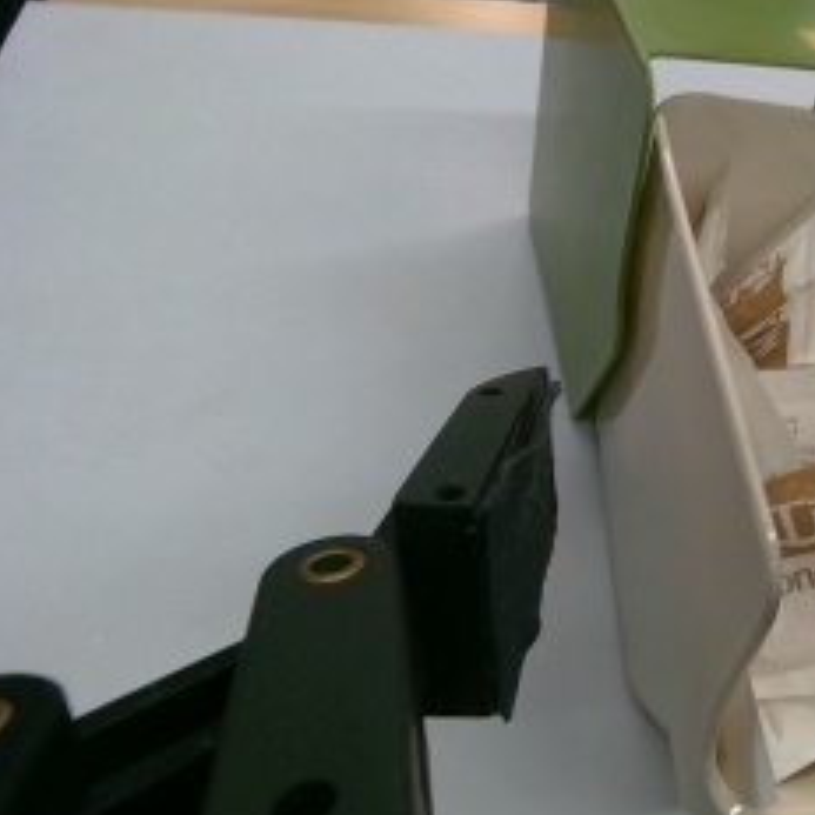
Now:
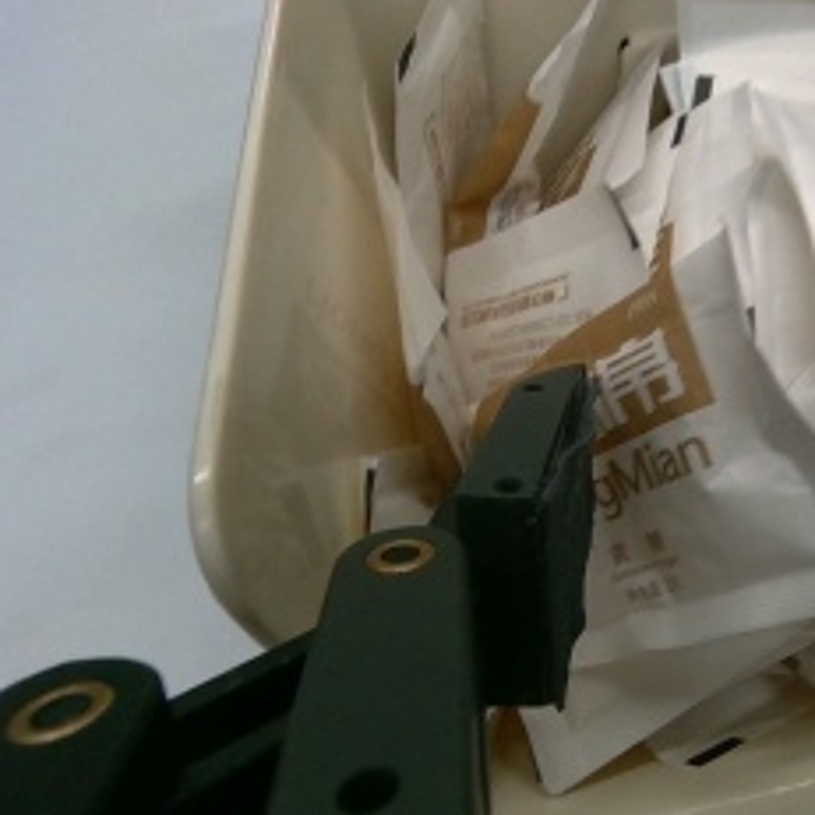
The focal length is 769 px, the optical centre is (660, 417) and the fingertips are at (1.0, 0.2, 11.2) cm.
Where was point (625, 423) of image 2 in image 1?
out of view
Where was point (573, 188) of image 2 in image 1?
[775, 353]
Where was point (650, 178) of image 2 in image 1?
out of view
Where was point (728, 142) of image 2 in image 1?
out of view
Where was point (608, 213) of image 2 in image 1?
out of view
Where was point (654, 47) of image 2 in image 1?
out of view
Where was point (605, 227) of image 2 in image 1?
out of view
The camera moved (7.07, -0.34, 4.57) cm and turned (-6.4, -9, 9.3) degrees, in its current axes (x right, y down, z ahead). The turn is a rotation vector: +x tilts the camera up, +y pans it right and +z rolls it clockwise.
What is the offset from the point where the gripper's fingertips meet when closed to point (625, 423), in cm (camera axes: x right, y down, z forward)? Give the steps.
In image 1: out of view, so can't triangulate
Depth by eye ≈ 10.3 cm
Right of the camera = (x - centre x) × depth / focal length = (625 - 660) × 10.3 / 769 = -0.5 cm
Down from the camera = (y - centre y) × depth / focal length = (423 - 417) × 10.3 / 769 = 0.1 cm
Offset = (right, down, depth) - fingertips = (-0.5, 0.1, 10.3) - (1.0, 0.2, 11.2) = (-1.5, -0.1, -0.9) cm
Between the fingers? yes
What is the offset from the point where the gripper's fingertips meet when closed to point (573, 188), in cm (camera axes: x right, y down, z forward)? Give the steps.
In image 1: (775, 353)
Lens distortion: small
Corrected for the turn = (775, 353) rotated by (6.4, 9, -9.3) degrees = (885, 233)
Parallax in x = 885 - 573 = 312 px
Pixels from centre = 885 - 660 = 225 px
Depth = (focal length × move right - pixels from centre × move ahead) / parallax = (769 × 7.07 - 225 × 4.57) / 312 = (5436.83 - 1028.25) / 312 = 4408.58 / 312 = 14.1 cm
Right of the camera = (x - centre x) × depth / focal length = (573 - 660) × 14.1 / 769 = -1.6 cm
Down from the camera = (y - centre y) × depth / focal length = (188 - 417) × 14.1 / 769 = -4.2 cm
Offset = (right, down, depth) - fingertips = (-1.6, -4.2, 14.1) - (1.0, 0.2, 11.2) = (-2.6, -4.4, 2.9) cm
Between the fingers? no
